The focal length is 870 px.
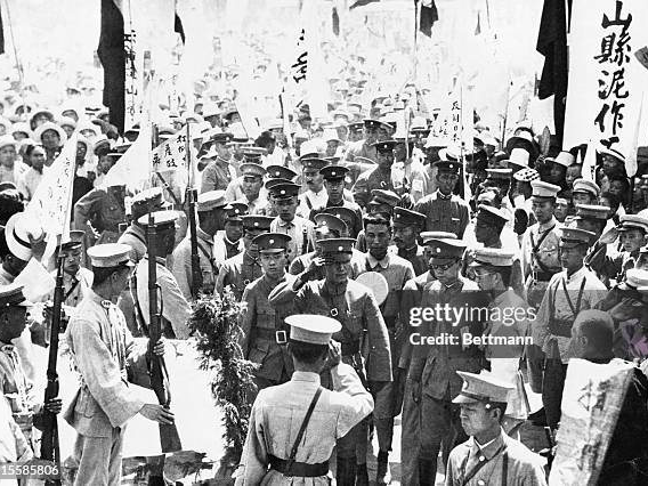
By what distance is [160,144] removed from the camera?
11.7 m

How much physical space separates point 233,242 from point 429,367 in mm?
3892

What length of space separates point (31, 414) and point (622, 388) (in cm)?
363

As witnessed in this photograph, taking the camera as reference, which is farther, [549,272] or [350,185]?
[350,185]

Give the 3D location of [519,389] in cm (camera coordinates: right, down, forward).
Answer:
(138, 103, 610)

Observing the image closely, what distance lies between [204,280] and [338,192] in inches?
73.9

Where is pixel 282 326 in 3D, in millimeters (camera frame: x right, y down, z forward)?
(-331, 667, 6914)

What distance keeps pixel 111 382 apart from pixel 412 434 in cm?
244

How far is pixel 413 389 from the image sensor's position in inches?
266

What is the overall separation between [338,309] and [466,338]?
100 cm

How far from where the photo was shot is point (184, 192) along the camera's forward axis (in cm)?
1170

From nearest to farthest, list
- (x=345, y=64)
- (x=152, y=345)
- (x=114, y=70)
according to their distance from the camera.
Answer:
(x=152, y=345)
(x=114, y=70)
(x=345, y=64)

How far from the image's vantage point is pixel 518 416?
599 centimetres

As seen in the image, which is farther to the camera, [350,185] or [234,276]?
[350,185]

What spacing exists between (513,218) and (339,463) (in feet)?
17.3

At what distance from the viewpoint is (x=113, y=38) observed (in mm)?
9924

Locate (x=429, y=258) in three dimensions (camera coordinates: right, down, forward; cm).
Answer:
(85, 12, 700)

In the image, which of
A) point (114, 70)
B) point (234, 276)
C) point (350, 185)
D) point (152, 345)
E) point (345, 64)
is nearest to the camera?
point (152, 345)

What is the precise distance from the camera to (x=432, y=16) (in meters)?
17.9

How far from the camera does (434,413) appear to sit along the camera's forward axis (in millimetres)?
6535

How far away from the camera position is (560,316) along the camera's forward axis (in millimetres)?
7124

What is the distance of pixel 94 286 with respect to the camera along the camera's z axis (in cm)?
573

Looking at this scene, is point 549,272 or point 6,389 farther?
point 549,272
